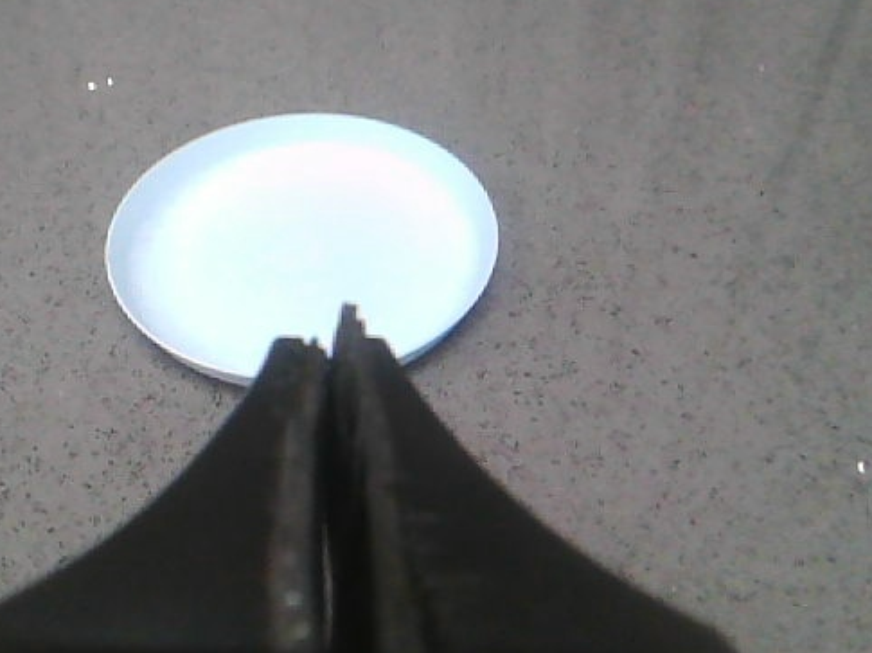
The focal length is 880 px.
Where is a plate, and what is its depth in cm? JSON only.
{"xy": [279, 220], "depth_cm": 45.6}
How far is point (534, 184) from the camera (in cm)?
47.1
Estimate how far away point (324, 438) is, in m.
0.099
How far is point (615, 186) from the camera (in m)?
0.466
